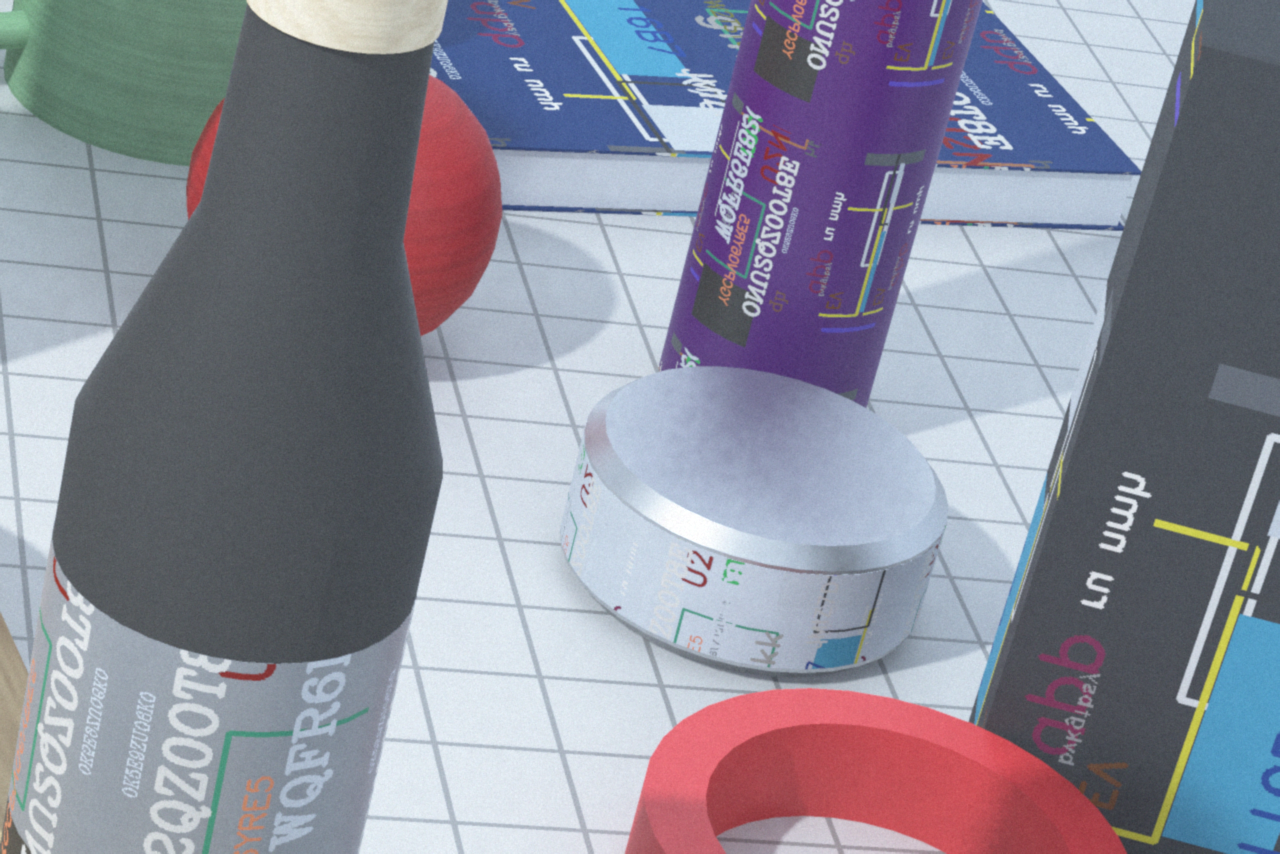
farther object (the surface at (680, 39) | the surface at (865, 593)) ... The surface at (680, 39).
the surface at (591, 316)/the can @ (753, 521) closer to camera ... The can @ (753, 521).
depth reading for the surface at (1063, 486) ... 0.76 m.
real distance the surface at (770, 214) to the can @ (753, 521) ... 0.10 m.
